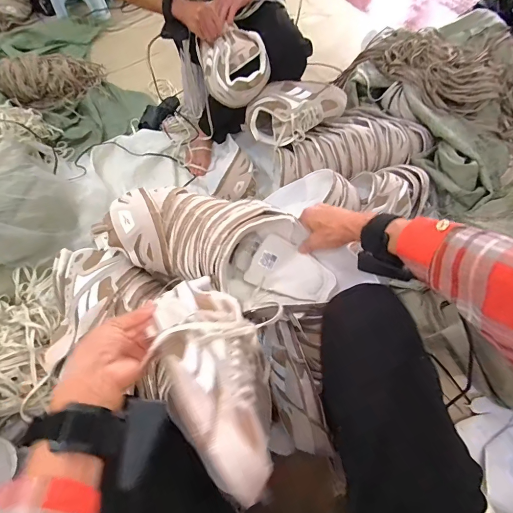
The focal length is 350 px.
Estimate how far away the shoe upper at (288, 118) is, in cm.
94.2
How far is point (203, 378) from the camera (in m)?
0.337
